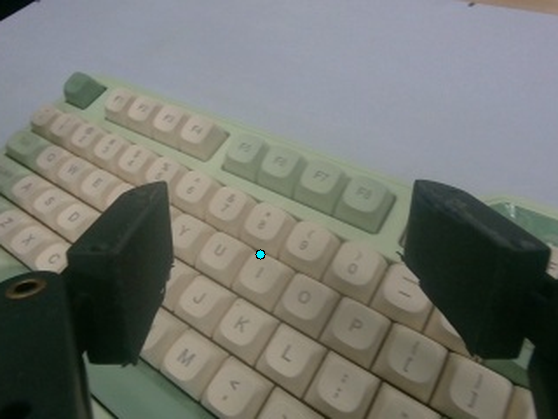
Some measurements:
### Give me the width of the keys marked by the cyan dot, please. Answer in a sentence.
A gripper closing on the keys marked by the cyan dot needs an opening of about 1.6 centimetres.

